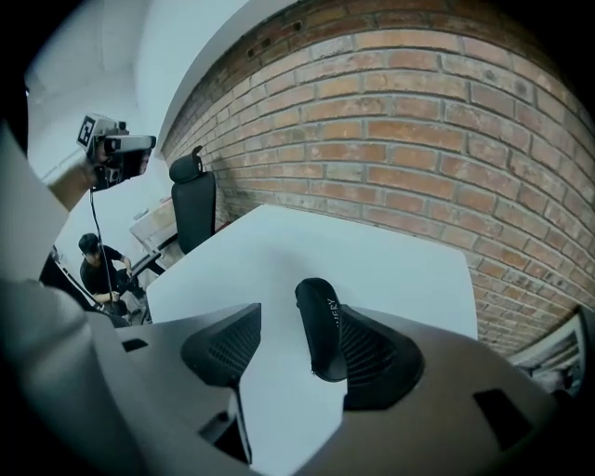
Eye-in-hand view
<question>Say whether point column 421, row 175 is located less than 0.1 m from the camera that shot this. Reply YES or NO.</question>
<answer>NO</answer>
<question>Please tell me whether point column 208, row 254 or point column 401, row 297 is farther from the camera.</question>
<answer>point column 208, row 254</answer>
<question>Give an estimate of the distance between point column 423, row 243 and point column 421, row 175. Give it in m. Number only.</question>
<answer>0.190</answer>
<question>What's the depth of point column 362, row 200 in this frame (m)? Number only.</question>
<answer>0.394</answer>
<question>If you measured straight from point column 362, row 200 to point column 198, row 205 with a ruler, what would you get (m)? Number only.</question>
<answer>0.759</answer>
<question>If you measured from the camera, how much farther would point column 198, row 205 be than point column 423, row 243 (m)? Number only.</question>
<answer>0.316</answer>
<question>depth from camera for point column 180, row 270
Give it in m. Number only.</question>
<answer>0.369</answer>
